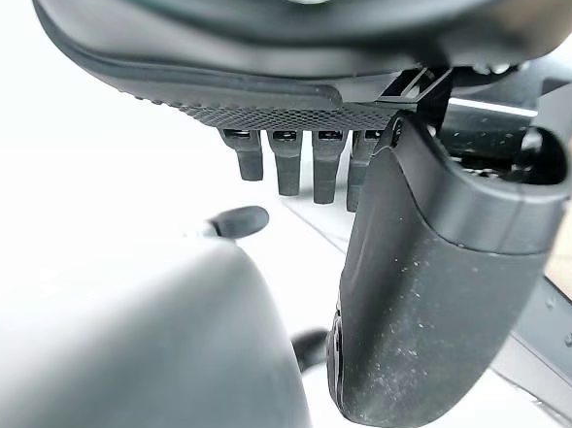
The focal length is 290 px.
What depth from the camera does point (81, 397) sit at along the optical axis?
110 mm

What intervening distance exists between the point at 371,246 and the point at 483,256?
27 mm

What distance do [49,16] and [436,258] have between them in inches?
3.41

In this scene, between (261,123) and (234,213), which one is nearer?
(261,123)

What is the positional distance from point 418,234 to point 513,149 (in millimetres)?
26

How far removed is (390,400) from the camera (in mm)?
77

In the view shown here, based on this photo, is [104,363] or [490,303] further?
[104,363]

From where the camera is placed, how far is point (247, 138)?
123 mm

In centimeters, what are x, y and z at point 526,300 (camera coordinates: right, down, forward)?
(5.3, 1.9, 6.2)

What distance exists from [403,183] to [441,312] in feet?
0.10

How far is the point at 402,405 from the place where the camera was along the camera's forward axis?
0.251ft

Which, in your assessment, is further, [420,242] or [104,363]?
[104,363]

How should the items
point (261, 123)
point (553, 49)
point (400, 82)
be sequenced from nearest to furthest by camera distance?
point (553, 49)
point (400, 82)
point (261, 123)

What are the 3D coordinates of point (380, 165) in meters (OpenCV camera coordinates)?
(0.025, -0.013, 0.077)

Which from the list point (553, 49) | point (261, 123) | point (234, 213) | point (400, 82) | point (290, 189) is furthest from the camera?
point (234, 213)

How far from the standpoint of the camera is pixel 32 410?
105mm

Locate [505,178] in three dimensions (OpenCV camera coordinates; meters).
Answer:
(0.048, -0.008, 0.063)

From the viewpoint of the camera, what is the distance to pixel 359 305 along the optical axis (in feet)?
0.27

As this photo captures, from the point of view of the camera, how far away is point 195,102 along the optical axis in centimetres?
7.1

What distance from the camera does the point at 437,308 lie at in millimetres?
65

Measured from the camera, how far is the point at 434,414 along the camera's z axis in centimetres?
7.6

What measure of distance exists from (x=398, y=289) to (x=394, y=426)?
0.05 m

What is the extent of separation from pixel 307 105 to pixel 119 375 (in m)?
0.13
